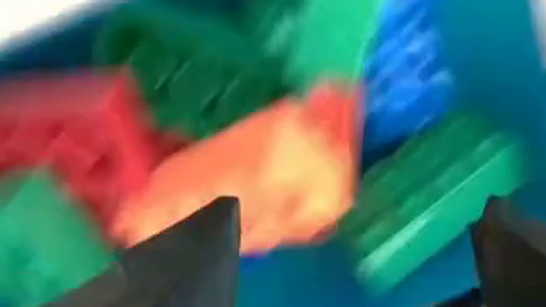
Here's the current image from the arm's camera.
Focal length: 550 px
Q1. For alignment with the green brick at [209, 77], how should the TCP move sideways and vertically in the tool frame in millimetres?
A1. Left 39 mm and up 13 mm.

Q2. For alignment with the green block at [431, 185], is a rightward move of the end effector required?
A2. Yep.

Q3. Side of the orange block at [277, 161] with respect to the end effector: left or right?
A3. Left.

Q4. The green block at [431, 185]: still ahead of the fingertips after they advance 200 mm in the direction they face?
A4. Nope.

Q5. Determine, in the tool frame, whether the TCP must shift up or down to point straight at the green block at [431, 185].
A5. Down.

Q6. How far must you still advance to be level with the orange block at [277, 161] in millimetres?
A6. 40 mm.

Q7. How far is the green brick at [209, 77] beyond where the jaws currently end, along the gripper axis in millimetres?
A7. 55 mm.

